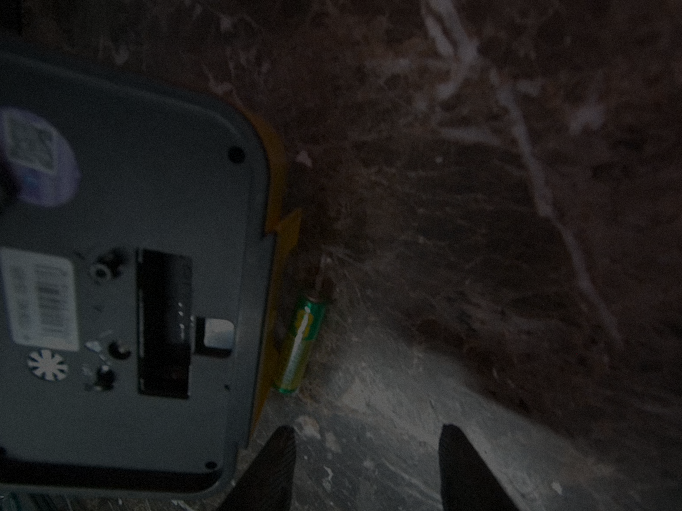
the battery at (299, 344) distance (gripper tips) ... 5.0 cm
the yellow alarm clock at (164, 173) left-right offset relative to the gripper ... left by 5.6 cm
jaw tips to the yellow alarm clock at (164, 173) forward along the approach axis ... 2.1 cm
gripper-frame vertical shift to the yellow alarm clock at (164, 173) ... up by 7.4 cm
